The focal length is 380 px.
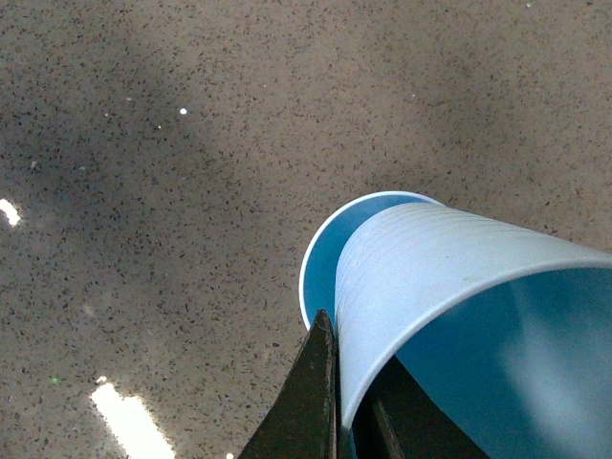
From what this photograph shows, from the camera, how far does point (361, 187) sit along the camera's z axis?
231 millimetres

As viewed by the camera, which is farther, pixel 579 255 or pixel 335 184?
pixel 335 184

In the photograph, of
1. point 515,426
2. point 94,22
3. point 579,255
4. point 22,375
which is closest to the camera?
point 579,255

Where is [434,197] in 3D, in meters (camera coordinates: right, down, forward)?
(0.079, -0.022, 0.233)

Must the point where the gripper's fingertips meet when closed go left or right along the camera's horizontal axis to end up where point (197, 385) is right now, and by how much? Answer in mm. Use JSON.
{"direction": "left", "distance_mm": 69}

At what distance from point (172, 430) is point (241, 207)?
13.0 centimetres

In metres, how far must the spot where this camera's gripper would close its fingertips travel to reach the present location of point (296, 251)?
0.125

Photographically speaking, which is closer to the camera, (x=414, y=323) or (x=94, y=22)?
(x=414, y=323)

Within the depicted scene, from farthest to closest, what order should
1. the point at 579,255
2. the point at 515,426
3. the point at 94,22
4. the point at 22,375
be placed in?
the point at 94,22 > the point at 22,375 > the point at 515,426 > the point at 579,255

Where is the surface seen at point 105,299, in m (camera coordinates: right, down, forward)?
(-0.113, 0.037, 0.214)

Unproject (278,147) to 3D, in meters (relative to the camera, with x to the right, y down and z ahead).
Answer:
(-0.017, -0.052, 0.230)

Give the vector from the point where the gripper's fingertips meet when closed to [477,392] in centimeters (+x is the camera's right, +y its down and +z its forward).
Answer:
(5.0, 3.1, 2.7)

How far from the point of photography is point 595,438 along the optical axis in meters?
0.103

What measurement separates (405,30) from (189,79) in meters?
0.142

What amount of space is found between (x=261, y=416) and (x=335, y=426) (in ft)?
0.525

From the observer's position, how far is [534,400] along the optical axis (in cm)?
11.8

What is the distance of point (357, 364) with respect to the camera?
0.071m

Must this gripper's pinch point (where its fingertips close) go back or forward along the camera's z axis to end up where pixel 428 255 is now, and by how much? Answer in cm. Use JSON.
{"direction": "back", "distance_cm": 2.0}

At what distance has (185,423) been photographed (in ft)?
0.688

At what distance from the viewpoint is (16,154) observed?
8.66 inches

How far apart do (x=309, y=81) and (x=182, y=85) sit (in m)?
0.078

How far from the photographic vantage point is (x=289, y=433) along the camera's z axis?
0.060 metres

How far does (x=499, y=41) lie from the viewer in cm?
25.0

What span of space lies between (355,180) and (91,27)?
0.617 ft

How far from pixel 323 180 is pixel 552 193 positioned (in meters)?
0.146

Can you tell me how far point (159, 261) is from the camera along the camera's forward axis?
0.717ft

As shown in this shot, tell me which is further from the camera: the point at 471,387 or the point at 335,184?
the point at 335,184
